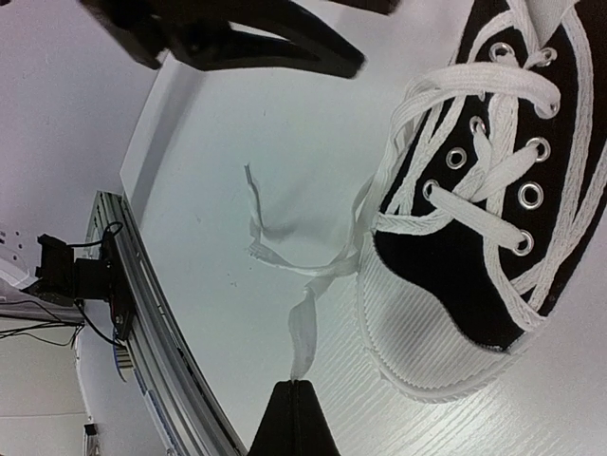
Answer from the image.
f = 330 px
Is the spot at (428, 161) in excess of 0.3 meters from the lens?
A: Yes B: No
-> B
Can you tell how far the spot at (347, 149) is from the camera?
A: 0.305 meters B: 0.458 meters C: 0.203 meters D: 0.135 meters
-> C
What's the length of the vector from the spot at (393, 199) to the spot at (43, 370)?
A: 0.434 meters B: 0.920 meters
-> B
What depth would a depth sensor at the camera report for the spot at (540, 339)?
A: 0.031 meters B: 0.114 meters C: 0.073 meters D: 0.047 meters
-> B
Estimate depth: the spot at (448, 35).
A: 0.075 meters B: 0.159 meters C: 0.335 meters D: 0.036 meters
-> B
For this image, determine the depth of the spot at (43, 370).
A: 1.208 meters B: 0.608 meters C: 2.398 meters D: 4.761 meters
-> B
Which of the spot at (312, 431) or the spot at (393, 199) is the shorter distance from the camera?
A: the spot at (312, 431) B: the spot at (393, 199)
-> A
